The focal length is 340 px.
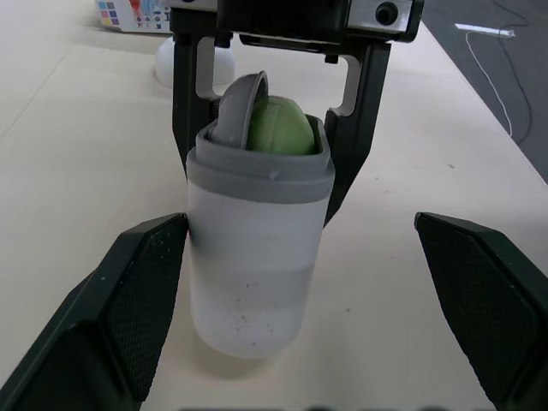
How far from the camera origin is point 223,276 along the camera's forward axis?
0.330 ft

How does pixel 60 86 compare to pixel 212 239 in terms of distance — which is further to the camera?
pixel 60 86

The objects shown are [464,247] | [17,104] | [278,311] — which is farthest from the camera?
[17,104]

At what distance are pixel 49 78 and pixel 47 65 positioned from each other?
0.02 meters

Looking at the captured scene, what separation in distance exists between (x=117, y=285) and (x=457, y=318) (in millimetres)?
76

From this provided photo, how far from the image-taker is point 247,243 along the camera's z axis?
0.311ft

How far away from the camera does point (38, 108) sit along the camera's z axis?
237 millimetres

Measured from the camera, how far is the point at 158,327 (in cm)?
7.7

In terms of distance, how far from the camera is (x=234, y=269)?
0.324ft

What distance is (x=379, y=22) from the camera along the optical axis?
9.8 cm

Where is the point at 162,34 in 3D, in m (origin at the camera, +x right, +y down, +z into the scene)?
(-0.109, -0.170, 0.325)

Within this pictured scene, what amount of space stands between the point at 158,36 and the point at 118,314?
331 mm

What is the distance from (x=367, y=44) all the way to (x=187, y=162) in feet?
0.23

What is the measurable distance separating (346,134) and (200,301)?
7.5 centimetres

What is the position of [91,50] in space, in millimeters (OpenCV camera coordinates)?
(-162, -141, 294)

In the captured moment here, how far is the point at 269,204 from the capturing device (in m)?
0.09

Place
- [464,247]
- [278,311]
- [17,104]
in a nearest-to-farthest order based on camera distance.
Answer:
[464,247] → [278,311] → [17,104]

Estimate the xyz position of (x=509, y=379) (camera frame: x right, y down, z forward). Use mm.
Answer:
(45, 33, 64)

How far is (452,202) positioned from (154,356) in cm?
21.4

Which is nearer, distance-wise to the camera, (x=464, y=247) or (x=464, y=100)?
(x=464, y=247)

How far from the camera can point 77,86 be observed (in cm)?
26.0

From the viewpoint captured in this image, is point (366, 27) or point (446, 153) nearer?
point (366, 27)

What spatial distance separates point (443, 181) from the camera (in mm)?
239
